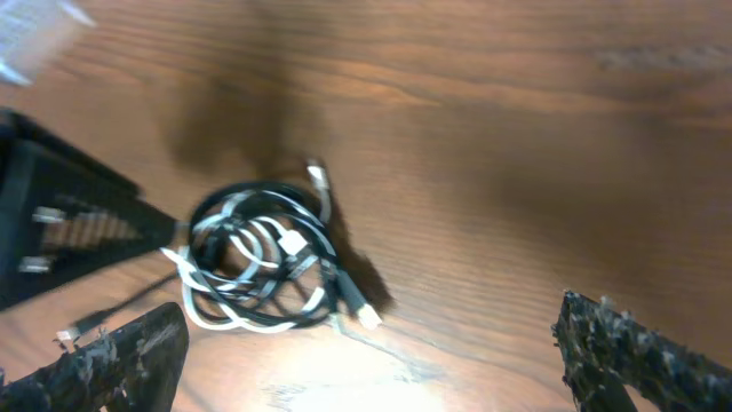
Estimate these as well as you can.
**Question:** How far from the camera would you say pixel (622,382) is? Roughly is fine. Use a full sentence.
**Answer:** The range from the camera to pixel (622,382) is 3 in.

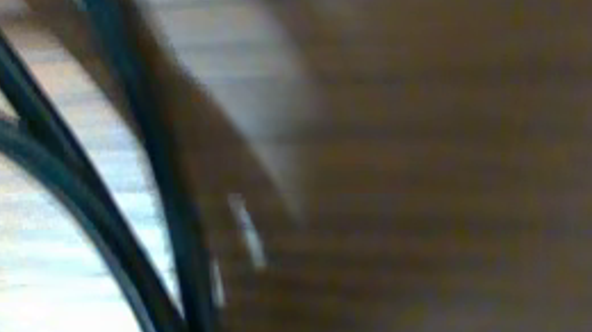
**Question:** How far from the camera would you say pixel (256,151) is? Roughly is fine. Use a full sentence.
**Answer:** The range from the camera to pixel (256,151) is 3 in.

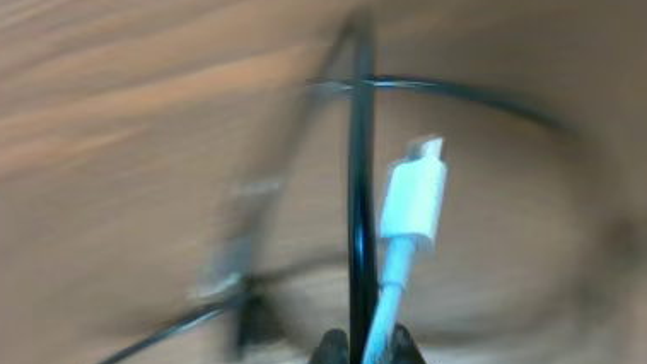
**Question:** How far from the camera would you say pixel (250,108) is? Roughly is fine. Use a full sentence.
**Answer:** The range from the camera to pixel (250,108) is 10 in.

